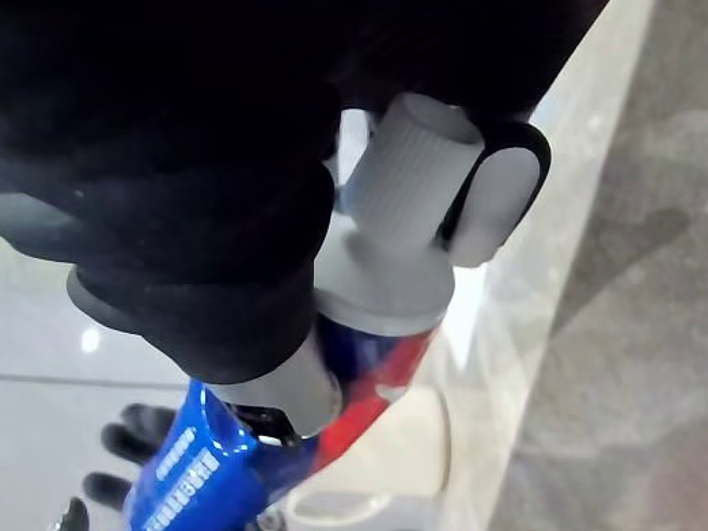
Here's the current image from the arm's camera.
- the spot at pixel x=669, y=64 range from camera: 11.9 centimeters.
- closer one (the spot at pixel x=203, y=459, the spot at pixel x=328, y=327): The spot at pixel x=328, y=327.
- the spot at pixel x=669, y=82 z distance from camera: 12.1 centimeters.
